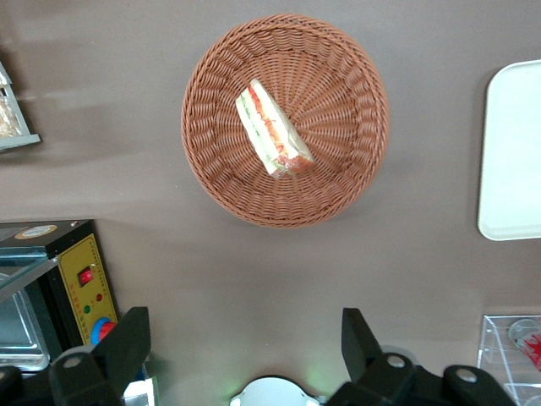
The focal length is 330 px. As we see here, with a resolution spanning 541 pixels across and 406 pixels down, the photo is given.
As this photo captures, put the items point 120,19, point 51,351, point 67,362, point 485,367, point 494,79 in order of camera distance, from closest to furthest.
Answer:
point 67,362, point 494,79, point 120,19, point 51,351, point 485,367

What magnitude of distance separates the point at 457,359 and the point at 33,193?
85.0cm

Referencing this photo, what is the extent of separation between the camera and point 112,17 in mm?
488

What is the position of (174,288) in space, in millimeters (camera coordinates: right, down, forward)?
(-190, 155, 631)

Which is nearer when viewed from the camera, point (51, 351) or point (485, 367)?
point (51, 351)

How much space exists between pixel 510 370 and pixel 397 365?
0.696 metres

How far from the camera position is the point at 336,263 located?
57.9cm

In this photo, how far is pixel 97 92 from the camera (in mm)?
526

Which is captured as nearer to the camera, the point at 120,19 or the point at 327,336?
the point at 120,19

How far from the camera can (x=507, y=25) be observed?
0.440 m

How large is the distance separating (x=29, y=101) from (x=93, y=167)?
0.144 m

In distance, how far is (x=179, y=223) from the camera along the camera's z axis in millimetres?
586

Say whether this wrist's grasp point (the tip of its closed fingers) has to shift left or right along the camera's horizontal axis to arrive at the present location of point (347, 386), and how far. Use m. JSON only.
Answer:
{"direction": "right", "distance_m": 0.032}

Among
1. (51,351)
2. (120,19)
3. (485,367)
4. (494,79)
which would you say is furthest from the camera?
(485,367)

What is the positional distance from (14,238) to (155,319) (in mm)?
285

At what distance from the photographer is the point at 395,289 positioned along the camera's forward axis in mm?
583

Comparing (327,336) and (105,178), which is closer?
(105,178)

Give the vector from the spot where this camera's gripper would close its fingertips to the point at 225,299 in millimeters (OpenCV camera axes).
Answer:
(-79, 123, 463)

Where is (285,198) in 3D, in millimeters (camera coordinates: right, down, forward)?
(20, -15, 533)

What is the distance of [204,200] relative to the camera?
1.858ft

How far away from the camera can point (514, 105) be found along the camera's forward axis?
0.468 m

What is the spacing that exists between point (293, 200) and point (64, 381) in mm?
448

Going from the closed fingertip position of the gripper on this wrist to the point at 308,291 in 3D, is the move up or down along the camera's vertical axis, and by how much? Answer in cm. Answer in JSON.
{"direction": "down", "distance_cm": 10.2}

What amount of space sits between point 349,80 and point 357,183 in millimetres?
145

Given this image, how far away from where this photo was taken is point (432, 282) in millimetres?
572

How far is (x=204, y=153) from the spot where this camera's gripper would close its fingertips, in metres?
0.377

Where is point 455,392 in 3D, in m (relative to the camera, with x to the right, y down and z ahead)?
(0.050, 0.051, 0.090)
